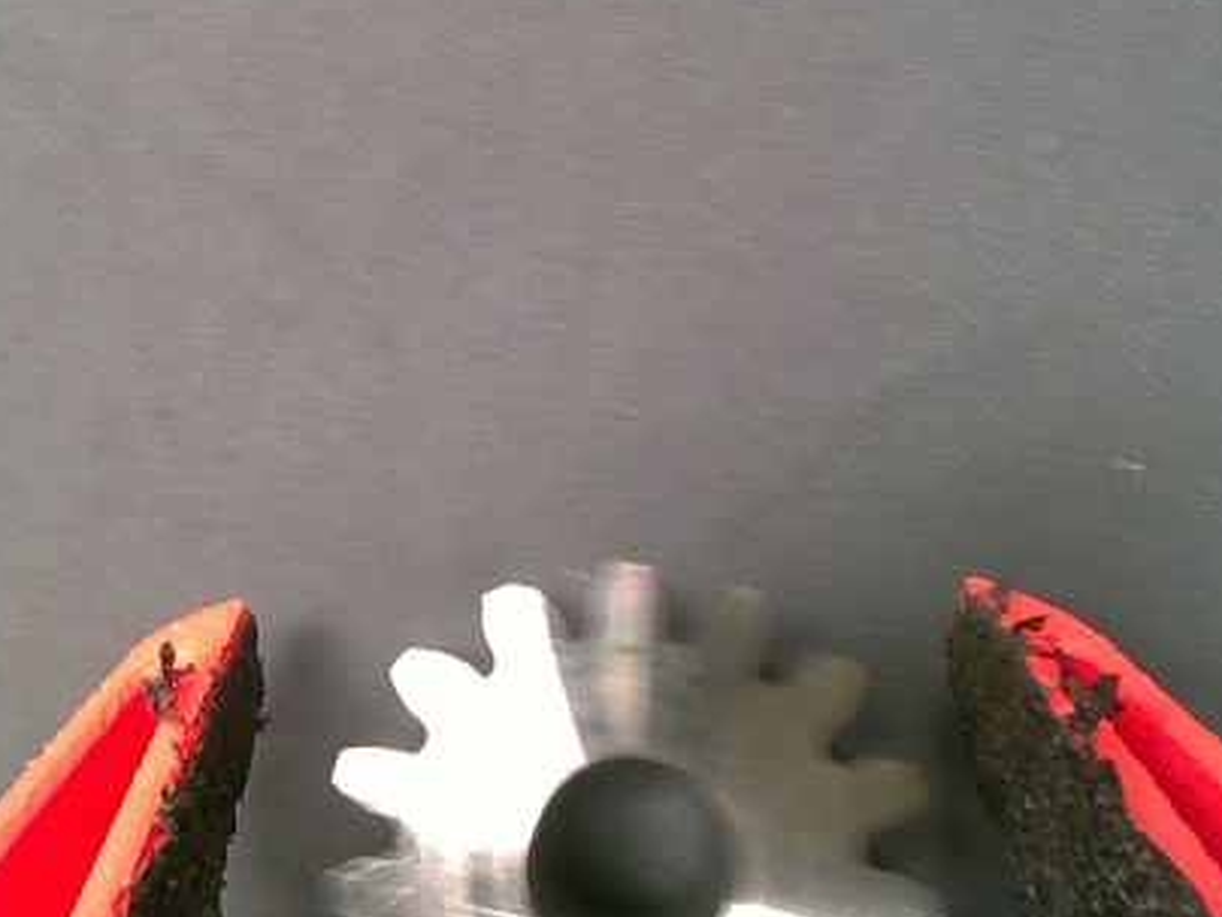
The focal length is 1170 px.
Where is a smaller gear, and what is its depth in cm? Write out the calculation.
Location: (627, 851)
Edges: (394, 818), (899, 818)
Apparent size = 899 - 394 = 505 px
True size: about 3.8 cm
Depth = focal length * true size / apparent size = 1170 * 3.8 / 505 = 8.8 cm
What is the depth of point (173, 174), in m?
0.119
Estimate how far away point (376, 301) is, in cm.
11.3
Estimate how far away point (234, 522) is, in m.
0.112
